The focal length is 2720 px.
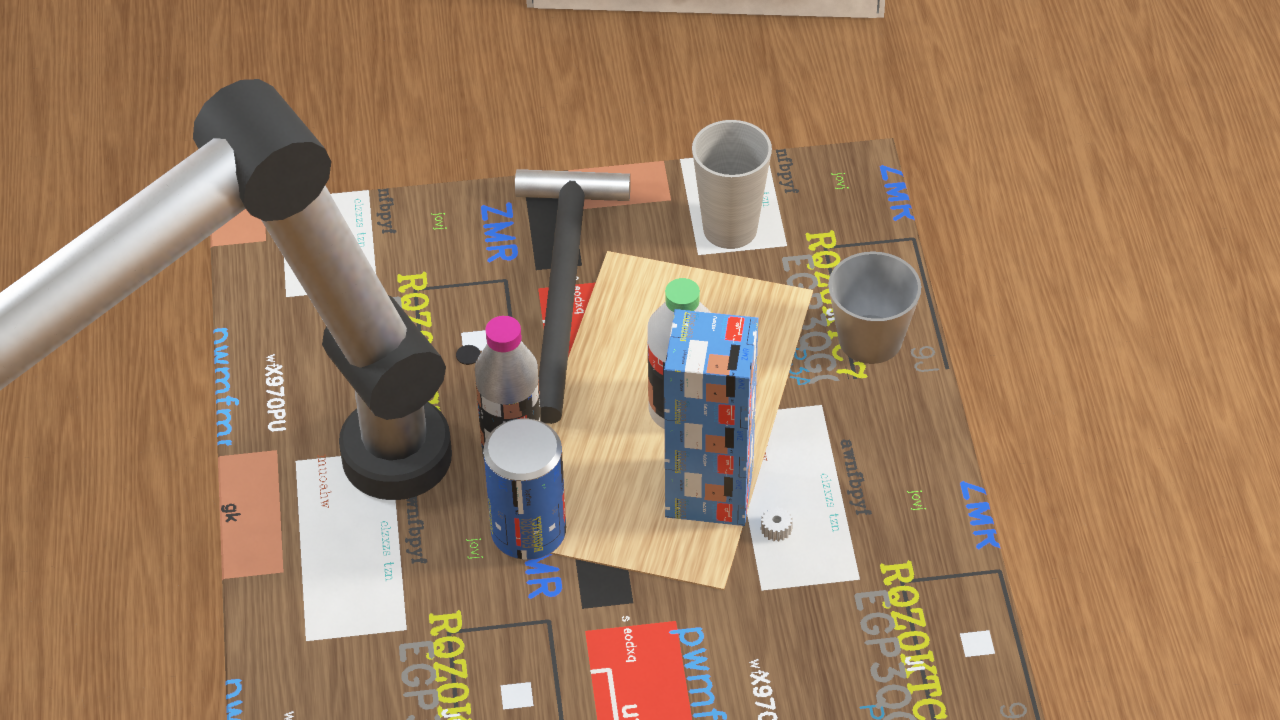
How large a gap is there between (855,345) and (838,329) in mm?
22

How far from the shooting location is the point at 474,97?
3893 mm

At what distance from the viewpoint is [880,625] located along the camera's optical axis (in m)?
2.32

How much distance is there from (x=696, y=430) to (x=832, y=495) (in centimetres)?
18.1

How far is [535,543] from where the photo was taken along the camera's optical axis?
233.9cm

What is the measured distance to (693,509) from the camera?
2.37m

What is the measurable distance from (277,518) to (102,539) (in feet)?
3.50

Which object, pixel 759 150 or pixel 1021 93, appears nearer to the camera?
pixel 759 150

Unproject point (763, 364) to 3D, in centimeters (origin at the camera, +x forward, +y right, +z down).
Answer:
(249.9, 11.4, 0.4)

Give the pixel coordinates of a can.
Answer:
(525,488)

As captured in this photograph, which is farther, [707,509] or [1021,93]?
[1021,93]

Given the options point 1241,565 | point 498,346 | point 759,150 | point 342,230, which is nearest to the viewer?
point 342,230

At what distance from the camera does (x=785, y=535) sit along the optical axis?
2.37 metres

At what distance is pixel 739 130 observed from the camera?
255.3cm

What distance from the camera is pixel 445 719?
7.417 ft

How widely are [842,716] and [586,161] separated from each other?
5.484 ft

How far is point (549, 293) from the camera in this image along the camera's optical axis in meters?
2.53

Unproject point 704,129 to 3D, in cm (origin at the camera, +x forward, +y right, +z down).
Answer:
(254.2, 6.0, -21.6)
